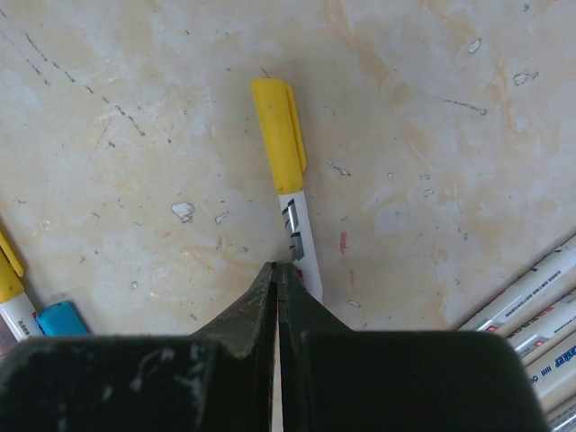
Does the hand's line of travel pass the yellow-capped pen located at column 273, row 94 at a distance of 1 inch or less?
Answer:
no
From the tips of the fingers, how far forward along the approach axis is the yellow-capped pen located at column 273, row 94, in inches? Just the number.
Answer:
1.2
